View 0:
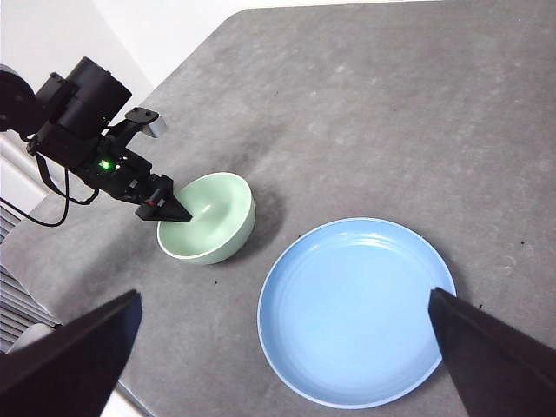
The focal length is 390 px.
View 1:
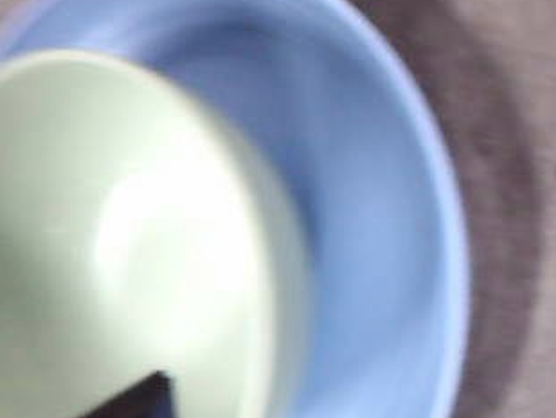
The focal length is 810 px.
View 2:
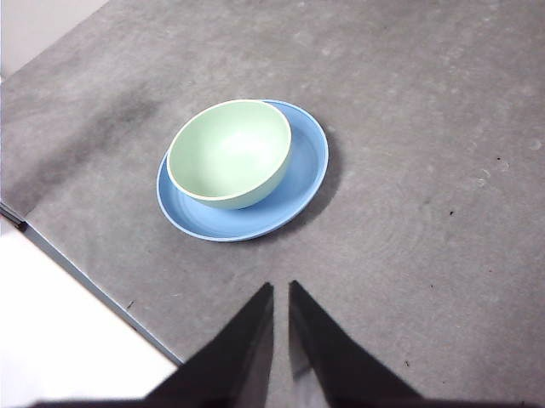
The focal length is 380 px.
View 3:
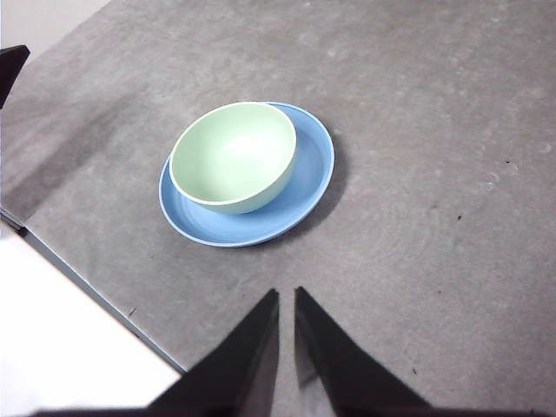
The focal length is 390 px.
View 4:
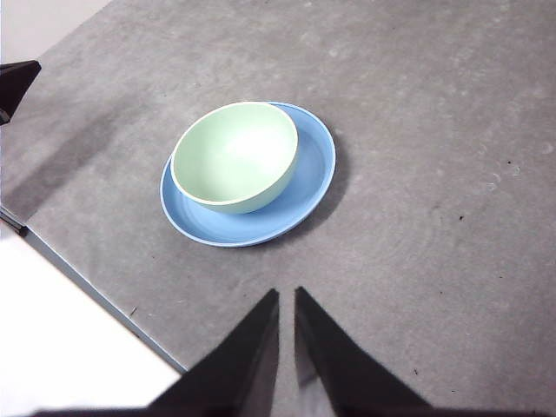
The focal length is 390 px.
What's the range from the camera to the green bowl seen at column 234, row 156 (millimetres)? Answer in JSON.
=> {"value_mm": 451}
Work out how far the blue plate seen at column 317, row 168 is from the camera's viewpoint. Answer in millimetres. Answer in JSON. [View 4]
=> {"value_mm": 427}
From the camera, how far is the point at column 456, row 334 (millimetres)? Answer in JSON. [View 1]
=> {"value_mm": 203}
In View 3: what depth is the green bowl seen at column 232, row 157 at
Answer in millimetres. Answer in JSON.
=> {"value_mm": 451}
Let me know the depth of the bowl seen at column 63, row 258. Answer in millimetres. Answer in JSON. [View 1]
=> {"value_mm": 284}
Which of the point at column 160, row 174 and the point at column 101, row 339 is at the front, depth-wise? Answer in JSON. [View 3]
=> {"value": "point at column 101, row 339"}
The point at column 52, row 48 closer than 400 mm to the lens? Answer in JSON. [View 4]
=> {"value": false}
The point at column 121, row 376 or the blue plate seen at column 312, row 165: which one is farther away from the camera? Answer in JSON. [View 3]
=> {"value": "blue plate seen at column 312, row 165"}
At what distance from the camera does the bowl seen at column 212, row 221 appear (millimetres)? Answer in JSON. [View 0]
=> {"value_mm": 557}
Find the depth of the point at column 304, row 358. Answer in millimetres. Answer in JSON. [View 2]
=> {"value_mm": 89}
